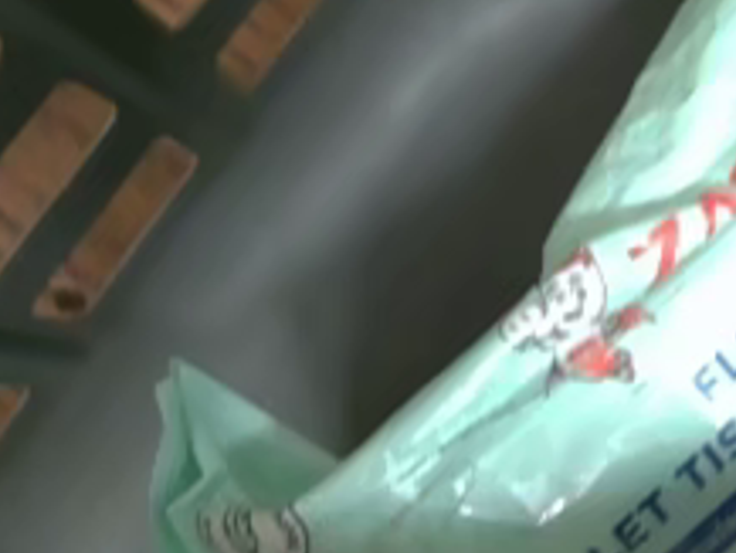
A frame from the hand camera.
(1) please estimate depth for point <703, 469>
Answer in inches. Digits only.
Solution: 4.3
(2) Tell me if point <639, 147> is beyond 10 inches from the camera.
Solution: no
(3) Can you tell me which is farther away, point <137, 239> or point <252, 429>?
Solution: point <137, 239>
(4) Estimate the camera's range to point <262, 276>. Answer in inches. Digits only.
Solution: 6.3
(5) For point <344, 351> and point <89, 161>, whose distance to the camera is larger?
Solution: point <344, 351>
(6) Could you work out the distance between point <703, 469> and point <137, 239>, in inches? Digits only.
Solution: 3.1
(7) What's the distance between point <252, 429> and point <262, 276>, in inches? Digits only.
Solution: 1.6
